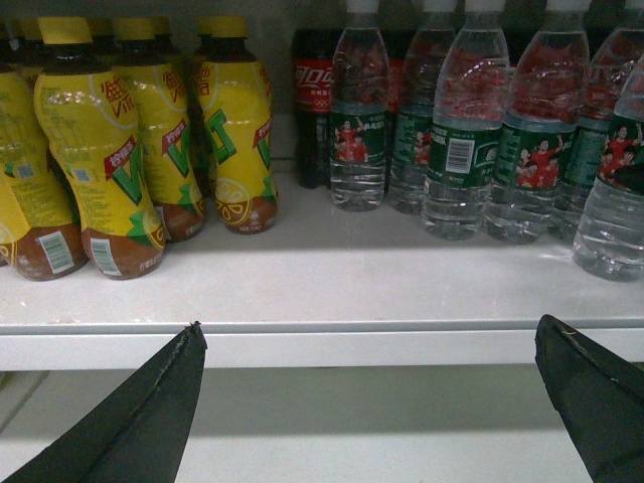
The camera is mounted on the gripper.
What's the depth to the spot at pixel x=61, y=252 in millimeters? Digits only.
352
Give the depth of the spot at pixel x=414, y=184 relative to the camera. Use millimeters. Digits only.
452
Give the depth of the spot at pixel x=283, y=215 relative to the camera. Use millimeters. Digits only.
473
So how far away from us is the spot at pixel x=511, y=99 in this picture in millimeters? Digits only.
359
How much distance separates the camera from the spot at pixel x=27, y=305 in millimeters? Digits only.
329
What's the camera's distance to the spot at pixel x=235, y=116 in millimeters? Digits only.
364
